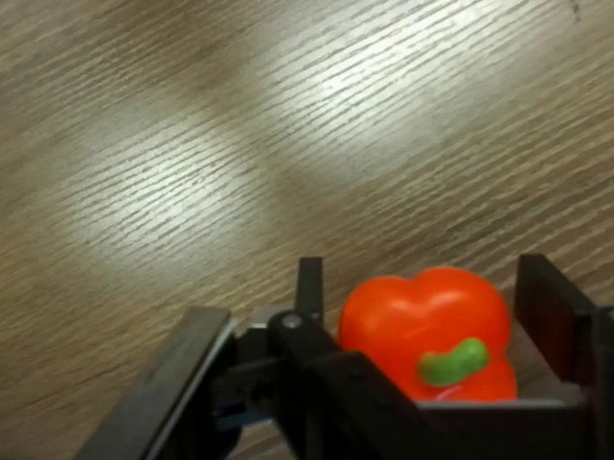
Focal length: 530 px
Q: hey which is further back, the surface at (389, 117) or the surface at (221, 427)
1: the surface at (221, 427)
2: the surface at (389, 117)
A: 2: the surface at (389, 117)
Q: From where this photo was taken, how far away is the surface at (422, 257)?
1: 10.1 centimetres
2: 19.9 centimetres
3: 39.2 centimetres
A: 2: 19.9 centimetres
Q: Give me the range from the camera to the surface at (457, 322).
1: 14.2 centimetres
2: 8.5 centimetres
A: 1: 14.2 centimetres
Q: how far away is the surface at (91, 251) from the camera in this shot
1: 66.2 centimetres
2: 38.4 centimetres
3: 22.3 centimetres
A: 3: 22.3 centimetres
